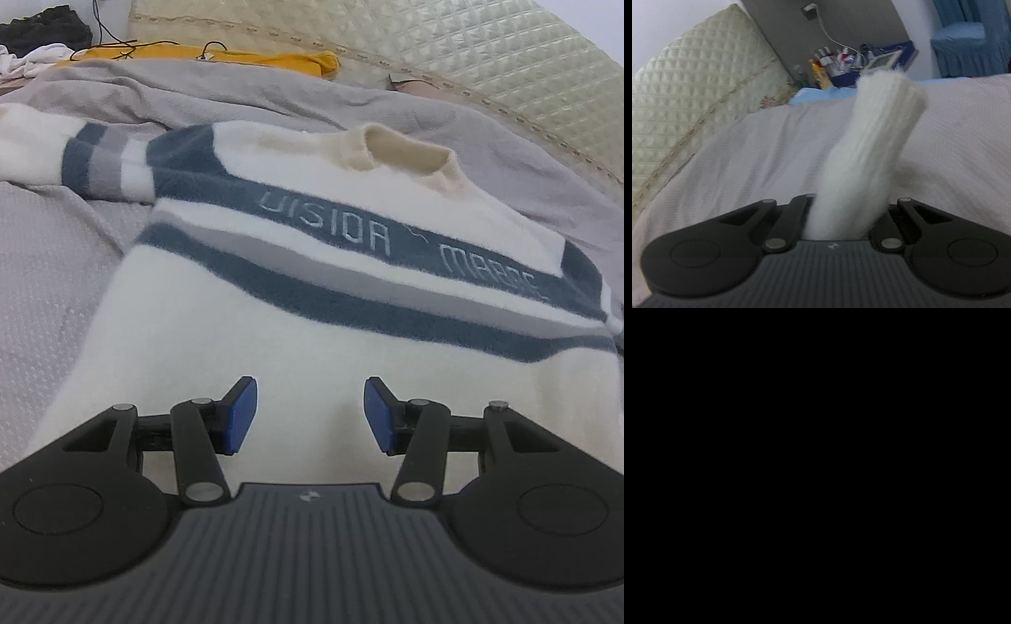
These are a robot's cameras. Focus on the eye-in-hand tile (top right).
Let me check the distance from the blue chair located at column 969, row 48 to the cluttered bedside table located at column 852, row 62. Measure in centimeters.
62.8
Of the two, pixel column 765, row 262 and the cluttered bedside table located at column 852, row 62, which is closest to the camera?
pixel column 765, row 262
Which of pixel column 701, row 19 and pixel column 844, row 42 is at the front, depth-wise?
pixel column 701, row 19
Give the depth of pixel column 766, row 6 relative to the camera. Measure in centimeters.
77.4
Tell me by how much pixel column 924, row 12 is farther from the camera than pixel column 751, row 69. Measure in centimeters.
14.4
Find the depth of the blue chair located at column 969, row 48. Measure in centimeters.
67.4
